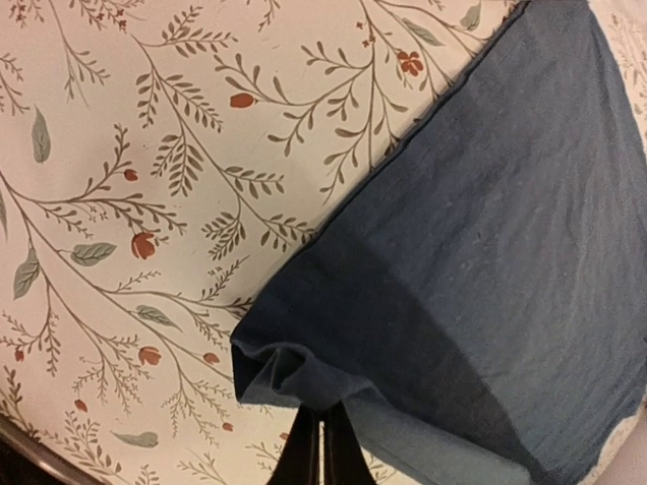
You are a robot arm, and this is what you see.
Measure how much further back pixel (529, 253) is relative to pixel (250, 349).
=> 2.3 in
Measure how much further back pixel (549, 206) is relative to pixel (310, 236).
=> 2.2 in
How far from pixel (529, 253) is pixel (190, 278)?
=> 8.8 in
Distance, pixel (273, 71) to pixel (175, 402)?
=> 6.9 in
